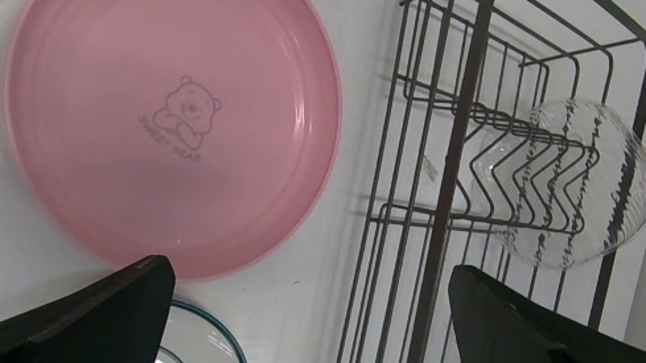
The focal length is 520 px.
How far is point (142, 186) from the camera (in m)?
0.298
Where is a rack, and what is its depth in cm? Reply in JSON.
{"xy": [439, 122], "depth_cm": 45.8}
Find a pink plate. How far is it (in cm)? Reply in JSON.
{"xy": [175, 90], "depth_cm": 30.0}
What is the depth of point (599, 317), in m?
0.466
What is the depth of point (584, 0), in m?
0.574
